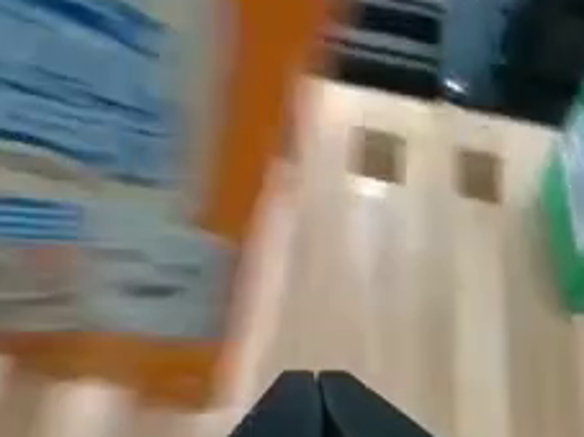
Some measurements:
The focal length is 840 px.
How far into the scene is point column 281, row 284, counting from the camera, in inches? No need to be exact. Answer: 7 inches
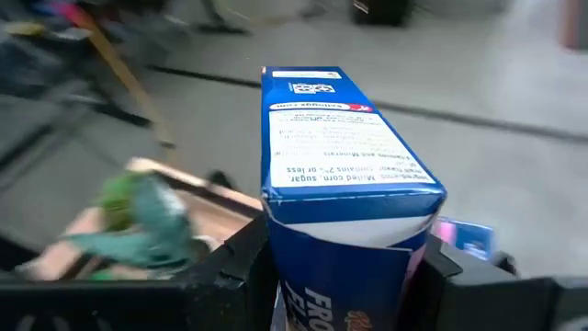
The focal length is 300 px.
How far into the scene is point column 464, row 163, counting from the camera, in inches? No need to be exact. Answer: 62 inches
